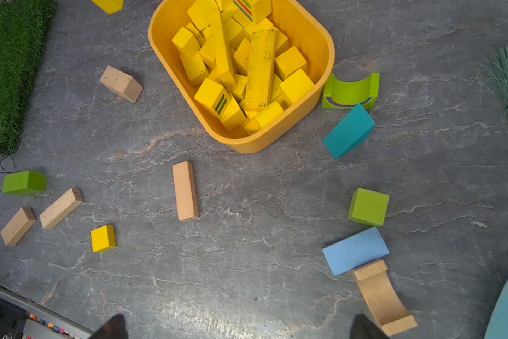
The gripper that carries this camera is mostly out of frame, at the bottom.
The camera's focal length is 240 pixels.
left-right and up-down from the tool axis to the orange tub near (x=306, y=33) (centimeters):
7.9 right, then 12.1 up
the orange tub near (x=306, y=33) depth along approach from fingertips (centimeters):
26.6
